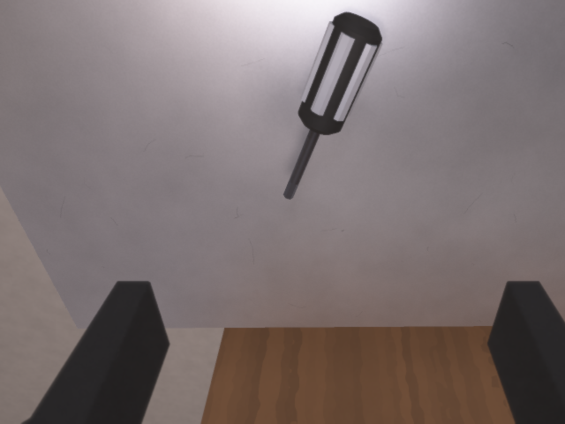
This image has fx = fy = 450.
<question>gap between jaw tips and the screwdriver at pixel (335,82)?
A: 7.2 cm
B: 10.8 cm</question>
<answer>B</answer>
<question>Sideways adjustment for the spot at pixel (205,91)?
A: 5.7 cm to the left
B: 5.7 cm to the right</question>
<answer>A</answer>
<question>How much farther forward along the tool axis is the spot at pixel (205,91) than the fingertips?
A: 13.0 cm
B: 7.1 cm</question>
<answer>A</answer>
